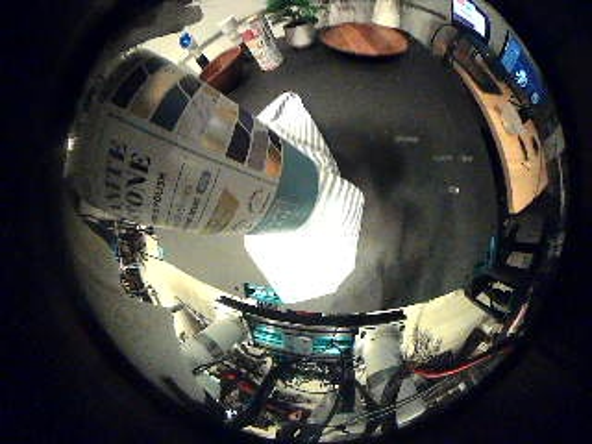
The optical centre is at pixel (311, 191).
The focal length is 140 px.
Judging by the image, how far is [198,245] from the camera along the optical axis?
0.28m

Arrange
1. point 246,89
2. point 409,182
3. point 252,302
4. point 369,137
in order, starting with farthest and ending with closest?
point 252,302 → point 246,89 → point 369,137 → point 409,182

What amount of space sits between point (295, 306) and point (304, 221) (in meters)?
0.20

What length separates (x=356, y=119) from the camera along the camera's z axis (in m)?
0.25

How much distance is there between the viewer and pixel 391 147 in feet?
0.76

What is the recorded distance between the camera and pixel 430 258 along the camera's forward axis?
0.18m

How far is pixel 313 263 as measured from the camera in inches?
7.38

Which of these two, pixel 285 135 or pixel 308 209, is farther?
pixel 285 135

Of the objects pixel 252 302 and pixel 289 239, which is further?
pixel 252 302

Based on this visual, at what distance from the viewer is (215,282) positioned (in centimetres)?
25.3

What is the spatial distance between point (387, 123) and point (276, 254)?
0.31 meters

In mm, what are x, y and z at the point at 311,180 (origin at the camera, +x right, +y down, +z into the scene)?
(-4, -8, 160)

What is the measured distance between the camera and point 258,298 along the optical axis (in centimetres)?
23.9

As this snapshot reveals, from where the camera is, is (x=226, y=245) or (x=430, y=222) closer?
(x=430, y=222)

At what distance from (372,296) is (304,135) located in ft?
1.04

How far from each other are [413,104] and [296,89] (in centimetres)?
27.4

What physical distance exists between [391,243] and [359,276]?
7.7 centimetres

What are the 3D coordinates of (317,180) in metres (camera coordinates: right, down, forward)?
(0.003, -0.009, 0.171)

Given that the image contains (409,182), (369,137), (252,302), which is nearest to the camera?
(409,182)

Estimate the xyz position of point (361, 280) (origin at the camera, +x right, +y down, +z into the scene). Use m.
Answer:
(0.080, 0.158, 0.202)

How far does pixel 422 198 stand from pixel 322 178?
182 millimetres

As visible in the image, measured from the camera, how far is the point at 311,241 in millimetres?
171

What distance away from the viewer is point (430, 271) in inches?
6.99
